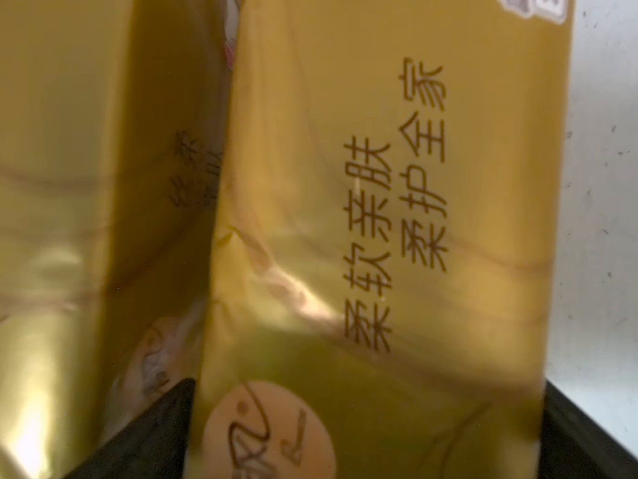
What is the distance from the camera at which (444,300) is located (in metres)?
0.068

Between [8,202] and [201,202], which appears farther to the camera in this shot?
[201,202]

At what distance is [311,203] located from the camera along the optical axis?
7.1 centimetres

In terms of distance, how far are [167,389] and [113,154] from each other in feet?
0.209

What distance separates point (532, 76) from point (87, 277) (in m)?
0.111

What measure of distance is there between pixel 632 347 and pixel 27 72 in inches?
8.94

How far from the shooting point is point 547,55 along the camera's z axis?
0.212 feet

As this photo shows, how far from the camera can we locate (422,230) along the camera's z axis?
0.224 feet

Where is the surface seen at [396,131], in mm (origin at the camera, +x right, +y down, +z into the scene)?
(18, -23, 68)

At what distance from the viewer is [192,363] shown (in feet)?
0.354

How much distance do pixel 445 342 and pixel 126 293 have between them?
7.8 cm

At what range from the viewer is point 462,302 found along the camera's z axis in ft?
0.224

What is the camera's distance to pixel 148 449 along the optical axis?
0.081 metres

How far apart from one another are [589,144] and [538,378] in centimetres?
11.8

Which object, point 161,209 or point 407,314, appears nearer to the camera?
point 407,314

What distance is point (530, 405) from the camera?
0.230 feet

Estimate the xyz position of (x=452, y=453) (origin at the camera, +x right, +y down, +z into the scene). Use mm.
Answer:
(30, 43, 70)

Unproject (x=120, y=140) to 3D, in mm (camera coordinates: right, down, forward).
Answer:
(-46, -22, 80)

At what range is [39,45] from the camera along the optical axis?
0.255 feet

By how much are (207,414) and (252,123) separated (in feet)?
0.203

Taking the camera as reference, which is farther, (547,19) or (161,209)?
(161,209)
